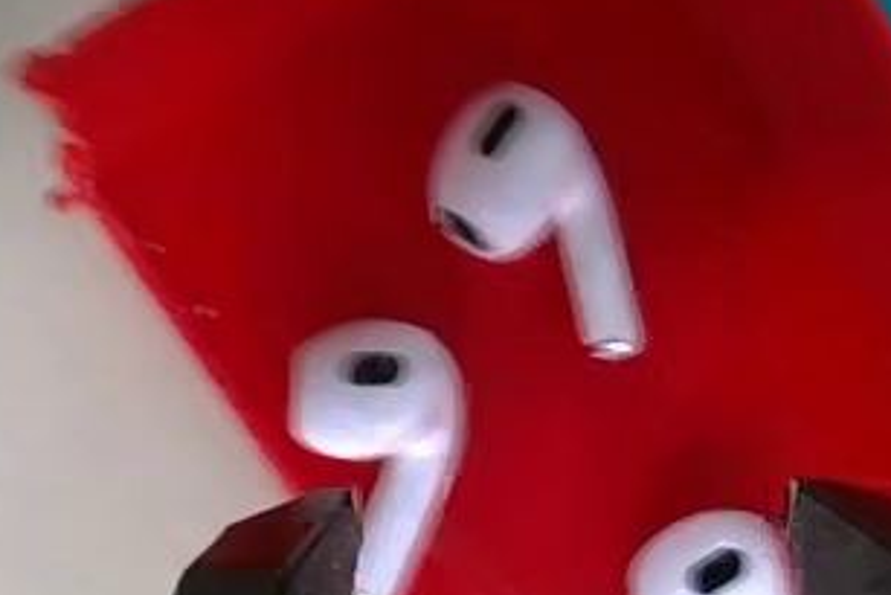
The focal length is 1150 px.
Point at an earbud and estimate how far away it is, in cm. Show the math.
Pixel: (520, 181)
Edge pixels: (450, 128), (629, 272)
Span in the image = √((629 - 450)² + (272 - 128)²) = 230 px
Real span ≈ 3.2 cm
Depth = focal length · real span / span in the image = 1150 · 3.2 / 230 = 16.0 cm
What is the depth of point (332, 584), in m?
0.089
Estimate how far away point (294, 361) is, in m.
0.151
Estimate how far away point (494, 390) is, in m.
0.163
